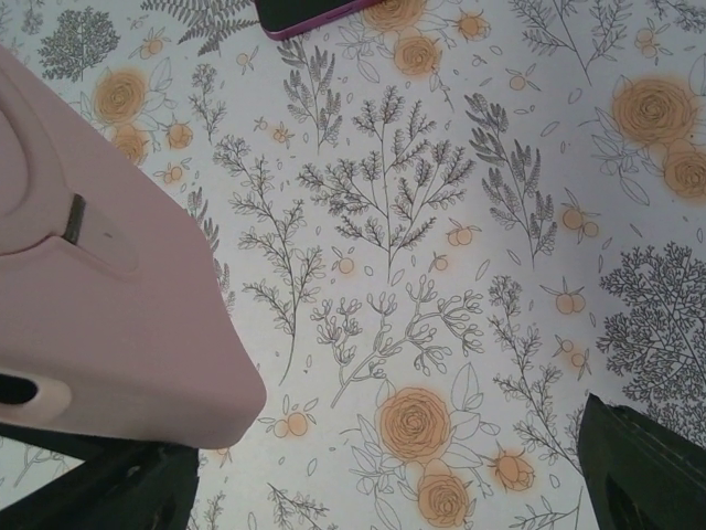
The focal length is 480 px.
Prompt: In the picture, is the pink phone case seen at x=311, y=24 further left or further right than the flowered table cover seen at x=513, y=192?
1) right
2) left
Response: 2) left

Prompt: can you tell me if the pink phone case seen at x=311, y=24 is down or up from the flowered table cover seen at x=513, y=192 in the picture?
1) up
2) down
Response: 1) up

Prompt: Would the fingertips overshoot the pink phone case seen at x=311, y=24 if the gripper advanced 13 centimetres?
1) Yes
2) No
Response: 2) No

